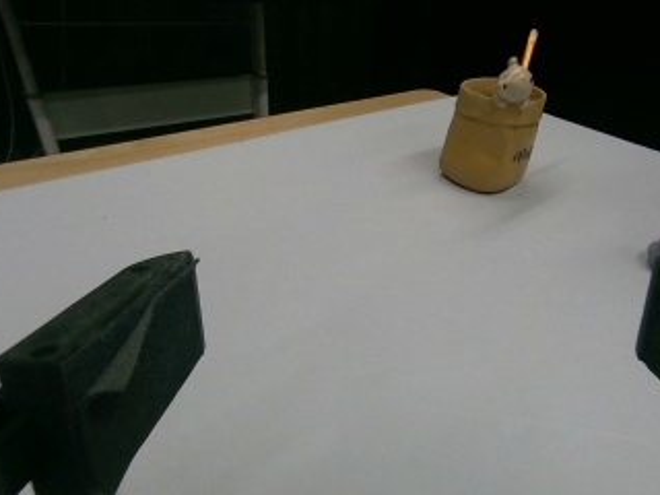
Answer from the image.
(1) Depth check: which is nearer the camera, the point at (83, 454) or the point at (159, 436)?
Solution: the point at (83, 454)
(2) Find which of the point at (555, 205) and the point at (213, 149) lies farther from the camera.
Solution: the point at (213, 149)
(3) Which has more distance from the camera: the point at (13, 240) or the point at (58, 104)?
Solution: the point at (58, 104)
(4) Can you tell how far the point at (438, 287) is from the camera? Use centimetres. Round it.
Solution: 27 centimetres
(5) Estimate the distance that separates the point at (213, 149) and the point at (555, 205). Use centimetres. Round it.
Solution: 31 centimetres
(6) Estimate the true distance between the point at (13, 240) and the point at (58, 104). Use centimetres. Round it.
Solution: 143 centimetres
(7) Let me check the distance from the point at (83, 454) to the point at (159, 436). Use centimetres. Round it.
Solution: 14 centimetres
